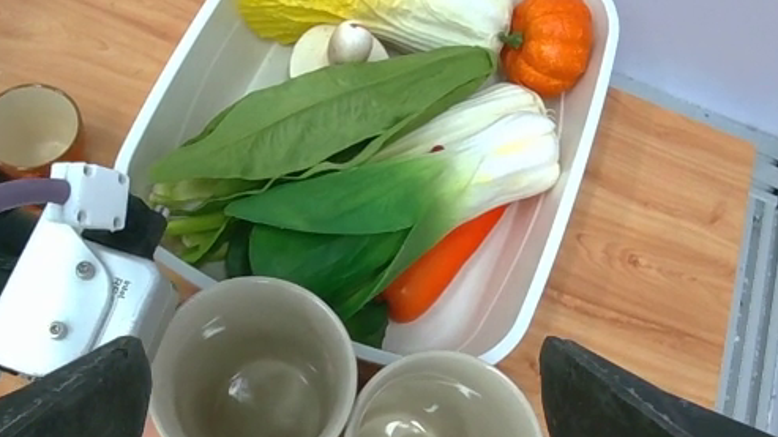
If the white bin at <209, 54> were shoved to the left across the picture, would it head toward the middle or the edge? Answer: the edge
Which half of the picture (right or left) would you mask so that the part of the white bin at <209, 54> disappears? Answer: left
